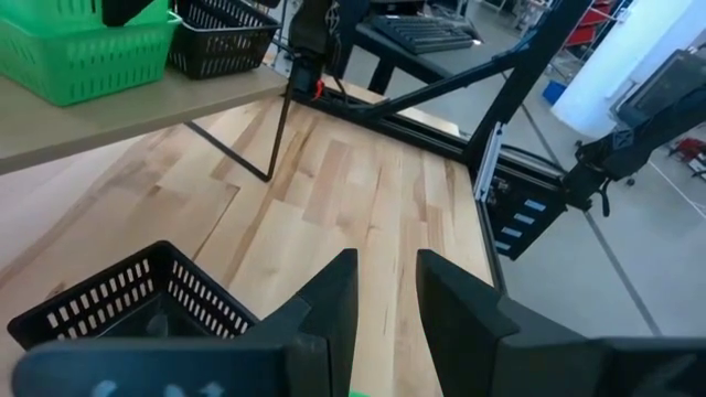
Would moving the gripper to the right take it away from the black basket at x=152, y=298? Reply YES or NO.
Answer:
YES
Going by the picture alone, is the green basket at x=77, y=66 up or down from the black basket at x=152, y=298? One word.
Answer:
up
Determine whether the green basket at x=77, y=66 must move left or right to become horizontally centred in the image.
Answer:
right
